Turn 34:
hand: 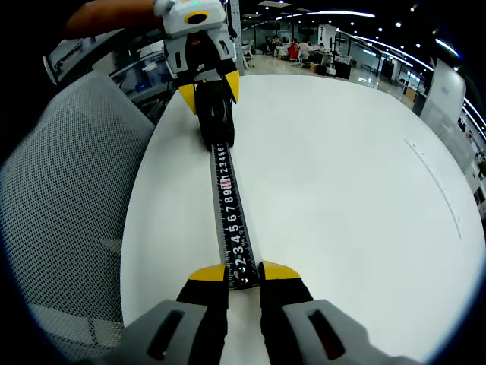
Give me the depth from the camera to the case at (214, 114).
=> ~18.3 centimeters
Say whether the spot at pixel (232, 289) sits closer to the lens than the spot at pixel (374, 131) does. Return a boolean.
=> True
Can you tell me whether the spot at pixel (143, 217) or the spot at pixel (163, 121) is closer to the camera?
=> The spot at pixel (143, 217)
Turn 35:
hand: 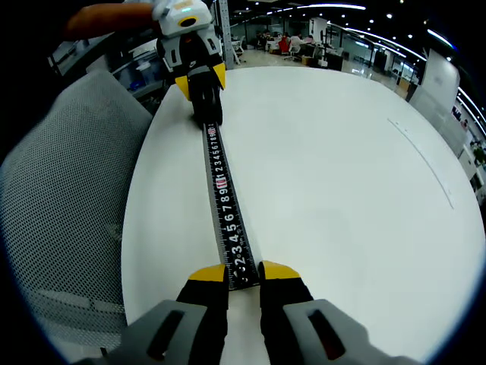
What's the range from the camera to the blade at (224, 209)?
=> ~14.7 centimeters
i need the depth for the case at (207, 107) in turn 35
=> ~21.7 centimeters
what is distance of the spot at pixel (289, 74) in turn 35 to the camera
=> ~42.5 centimeters
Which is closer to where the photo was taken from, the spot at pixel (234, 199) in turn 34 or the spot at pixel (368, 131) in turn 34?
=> The spot at pixel (234, 199) in turn 34
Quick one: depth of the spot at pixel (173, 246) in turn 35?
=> ~14.0 centimeters
